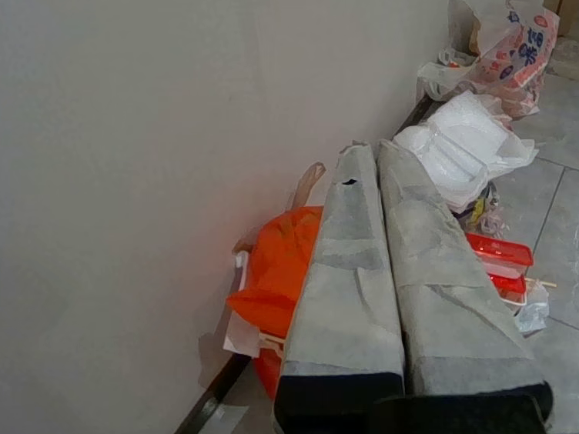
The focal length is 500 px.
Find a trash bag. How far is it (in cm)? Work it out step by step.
Pixel: (503, 31)
Edge pixels: (450, 39), (544, 71)
Size in pixels = √((544 - 450)² + (71 - 39)²) = 99 px
Real size ≈ 24.8 cm
Depth = focal length × real size / size in pixels = 500 × 24.8 / 99 = 125.3 cm
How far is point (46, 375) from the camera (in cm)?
49.0
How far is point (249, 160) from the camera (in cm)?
67.0
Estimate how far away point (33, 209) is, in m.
0.417
